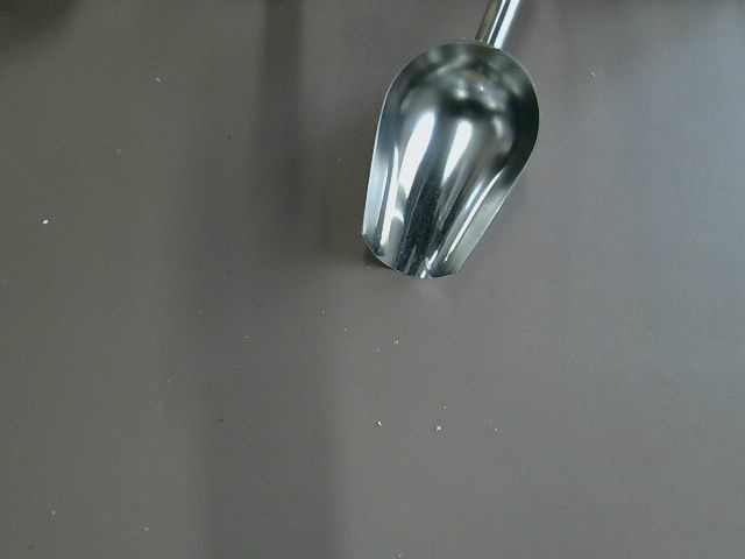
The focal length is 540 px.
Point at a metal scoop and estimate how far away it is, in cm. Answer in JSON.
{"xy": [459, 117], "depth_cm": 33.7}
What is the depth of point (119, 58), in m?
0.38
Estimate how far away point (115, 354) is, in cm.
36.6
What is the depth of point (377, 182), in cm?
33.8
